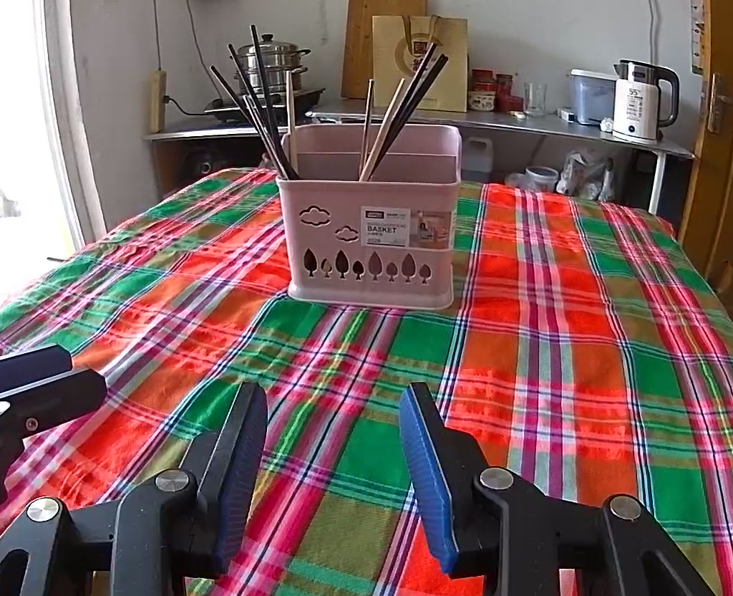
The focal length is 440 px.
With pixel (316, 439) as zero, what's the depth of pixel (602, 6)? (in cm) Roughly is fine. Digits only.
94

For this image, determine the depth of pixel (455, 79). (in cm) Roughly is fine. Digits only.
128

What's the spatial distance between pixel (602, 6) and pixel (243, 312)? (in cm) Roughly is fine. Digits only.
169

